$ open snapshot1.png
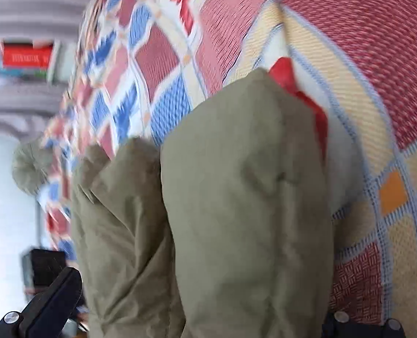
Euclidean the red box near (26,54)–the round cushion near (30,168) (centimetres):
72.1
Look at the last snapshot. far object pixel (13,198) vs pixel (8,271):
pixel (13,198)
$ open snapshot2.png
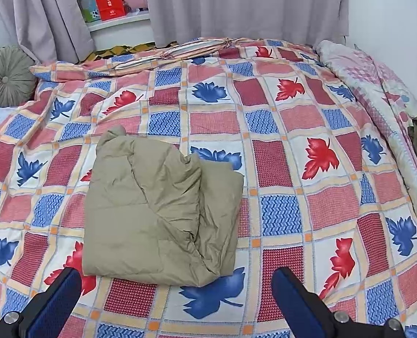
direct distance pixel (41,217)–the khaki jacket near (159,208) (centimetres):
36.3
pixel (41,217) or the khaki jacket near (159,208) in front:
khaki jacket near (159,208)
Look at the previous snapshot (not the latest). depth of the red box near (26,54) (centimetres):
88.8
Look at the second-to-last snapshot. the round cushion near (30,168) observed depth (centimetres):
104.3
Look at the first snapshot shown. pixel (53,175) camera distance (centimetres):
86.3
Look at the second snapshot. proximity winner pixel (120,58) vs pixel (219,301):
pixel (219,301)
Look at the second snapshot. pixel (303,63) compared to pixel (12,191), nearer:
pixel (12,191)
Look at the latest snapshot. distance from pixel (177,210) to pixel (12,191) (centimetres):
57.6
